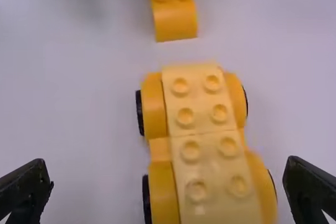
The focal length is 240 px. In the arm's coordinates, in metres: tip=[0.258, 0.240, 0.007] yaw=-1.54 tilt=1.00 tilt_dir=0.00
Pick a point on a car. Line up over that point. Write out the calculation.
Car: at (205, 143)
Where the gripper would land: (165, 178)
Error right in the picture ≈ 0.017 m
Error up in the picture ≈ 0.013 m
Picture right, in the arm's axes = (cos(yaw), sin(yaw)) = (cos(-1.54), sin(-1.54)) = (0.031, -1.000)
Picture up, in the arm's axes = (-sin(yaw), cos(yaw)) = (1.000, 0.031)
Move = error right * picture right + error up * picture up = 0.017 * (0.031, -1.000) + 0.013 * (1.000, 0.031) = (0.014, -0.017) m
Goal = tip + move = (0.258, 0.240) + (0.014, -0.017) = (0.272, 0.223) m
Distance to move = sqrt(0.014^2 + (-0.017)^2) = 0.022 m
Already lined up (within 0.02 m)? 0.022 >= 0.02, so no
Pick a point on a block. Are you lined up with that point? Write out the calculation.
Block: at (173, 8)
Where the gripper would land: (165, 178)
Error right in the picture ≈ 0.007 m
Error up in the picture ≈ 0.118 m
Picture right, in the arm's axes = (cos(yaw), sin(yaw)) = (cos(-1.54), sin(-1.54)) = (0.031, -1.000)
Picture up, in the arm's axes = (-sin(yaw), cos(yaw)) = (1.000, 0.031)
Move = error right * picture right + error up * picture up = 0.007 * (0.031, -1.000) + 0.118 * (1.000, 0.031) = (0.118, -0.003) m
Goal = tip + move = (0.258, 0.240) + (0.118, -0.003) = (0.376, 0.237) m
Distance to move = sqrt(0.118^2 + (-0.003)^2) = 0.118 m
Lined up (within 0.02 m)? 0.118 >= 0.02, so no
